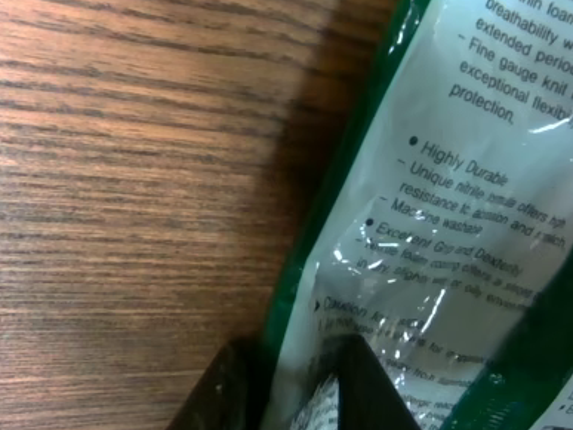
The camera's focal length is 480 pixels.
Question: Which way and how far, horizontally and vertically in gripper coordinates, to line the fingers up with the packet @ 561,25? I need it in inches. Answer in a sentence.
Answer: In the gripper's frame, pointing the fingers straight at the packet @ 561,25 calls for a shift of 1.8 inches to the right and 2.5 inches up.

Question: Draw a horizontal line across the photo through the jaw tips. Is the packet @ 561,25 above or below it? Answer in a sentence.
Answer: In the photo, the packet @ 561,25 is above the jaw tips.

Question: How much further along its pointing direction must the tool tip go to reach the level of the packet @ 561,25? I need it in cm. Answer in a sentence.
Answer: The axial distance from the jaws to the packet @ 561,25 is 1.1 centimeters.

